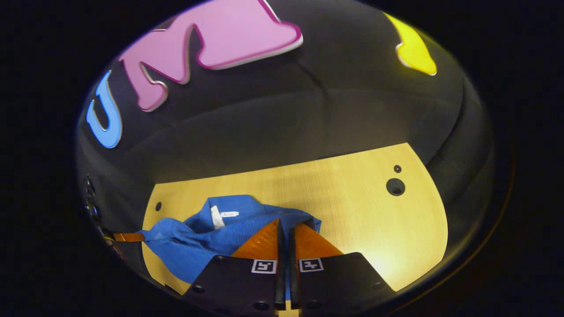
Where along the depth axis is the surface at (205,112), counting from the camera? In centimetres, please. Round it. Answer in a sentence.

The distance between the camera and the surface at (205,112) comes out to 23 cm.

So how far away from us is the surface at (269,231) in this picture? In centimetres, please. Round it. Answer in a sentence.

The camera sees the surface at (269,231) at a depth of 11 cm.

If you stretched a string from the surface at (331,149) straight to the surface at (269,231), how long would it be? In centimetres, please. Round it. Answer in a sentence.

The Euclidean distance from the surface at (331,149) to the surface at (269,231) measures 31 cm.

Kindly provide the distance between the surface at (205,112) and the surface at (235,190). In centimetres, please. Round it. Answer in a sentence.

From the surface at (205,112) to the surface at (235,190) it is 27 cm.

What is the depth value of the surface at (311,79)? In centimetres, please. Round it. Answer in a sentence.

The distance between the camera and the surface at (311,79) comes out to 19 cm.

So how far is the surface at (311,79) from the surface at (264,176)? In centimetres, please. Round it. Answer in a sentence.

Going straight from the surface at (311,79) to the surface at (264,176) covers 32 cm.

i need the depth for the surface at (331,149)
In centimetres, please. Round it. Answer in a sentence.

The surface at (331,149) has a depth from the camera of 37 cm.

